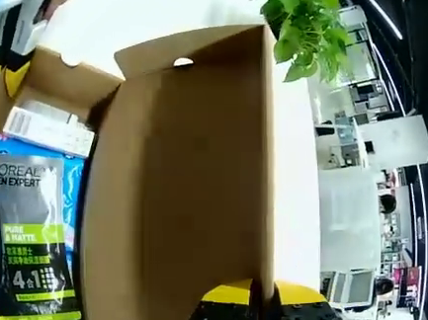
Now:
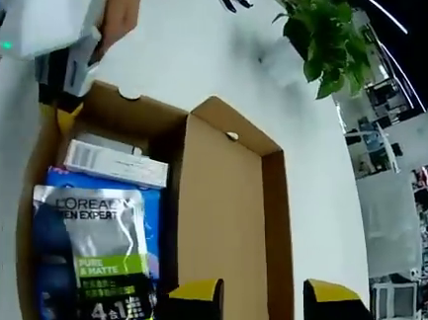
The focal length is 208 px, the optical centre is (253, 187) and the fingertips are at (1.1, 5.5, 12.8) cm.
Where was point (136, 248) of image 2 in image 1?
[54, 218]
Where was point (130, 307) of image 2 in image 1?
[45, 277]
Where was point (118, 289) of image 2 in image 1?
[34, 258]
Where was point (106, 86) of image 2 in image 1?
[49, 52]
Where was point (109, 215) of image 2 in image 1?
[32, 183]
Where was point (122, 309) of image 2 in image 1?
[37, 279]
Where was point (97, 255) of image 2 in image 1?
[19, 222]
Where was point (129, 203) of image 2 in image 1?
[52, 172]
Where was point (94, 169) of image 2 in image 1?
[26, 136]
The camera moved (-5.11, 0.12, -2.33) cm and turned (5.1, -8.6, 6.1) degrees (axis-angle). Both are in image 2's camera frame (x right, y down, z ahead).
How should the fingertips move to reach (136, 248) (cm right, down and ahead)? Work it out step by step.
Match in image 1: (54, 218)
Lens distortion: too large to triangulate
Depth by eye ~ 17.4 cm
Right of the camera ~ -11.4 cm
Down from the camera ~ 6.0 cm
From the fingertips = (right, down, depth) - fingertips = (-11.4, 6.0, 17.4) - (1.1, 5.5, 12.8) = (-12.5, 0.5, 4.6) cm
Between the fingers? no
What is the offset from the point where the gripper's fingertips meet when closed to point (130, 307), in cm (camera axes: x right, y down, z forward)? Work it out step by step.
Match in image 1: (45, 277)
Lens distortion: too large to triangulate
Depth by eye ~ 14.6 cm
Right of the camera ~ -11.5 cm
Down from the camera ~ 11.3 cm
From the fingertips = (right, down, depth) - fingertips = (-11.5, 11.3, 14.6) - (1.1, 5.5, 12.8) = (-12.6, 5.8, 1.8) cm
Between the fingers? no
